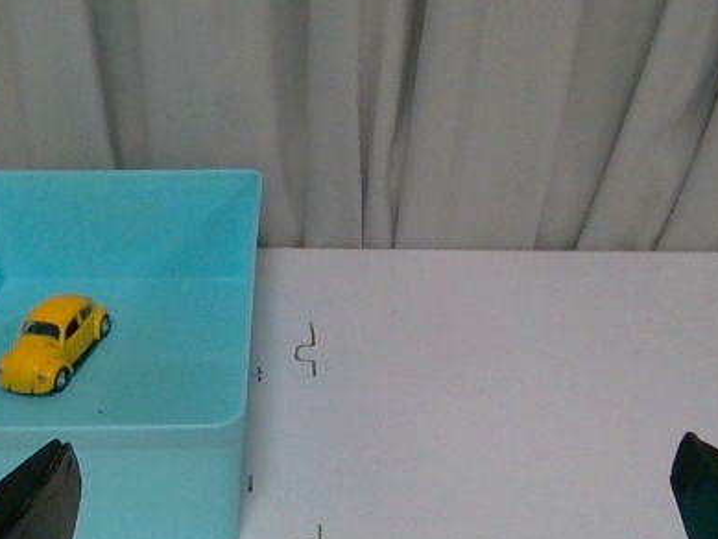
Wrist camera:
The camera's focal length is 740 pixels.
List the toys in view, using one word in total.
Car

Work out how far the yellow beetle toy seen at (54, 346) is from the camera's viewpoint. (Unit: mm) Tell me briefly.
The yellow beetle toy seen at (54, 346) appears at a camera distance of 482 millimetres.

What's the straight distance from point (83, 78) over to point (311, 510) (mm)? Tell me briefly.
The distance separating point (83, 78) and point (311, 510) is roughly 364 millimetres.

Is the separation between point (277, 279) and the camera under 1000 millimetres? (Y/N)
Y

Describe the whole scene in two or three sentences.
A yellow toy car sits inside a light blue plastic bin on the left side of a white surface with a few dark marks on it. A grey curtain hangs behind the surface. Dark gripper fingertips show at the lower left and lower right edges.

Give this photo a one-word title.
Car

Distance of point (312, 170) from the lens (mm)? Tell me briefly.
Relative to the camera, point (312, 170) sits at a depth of 610 millimetres.

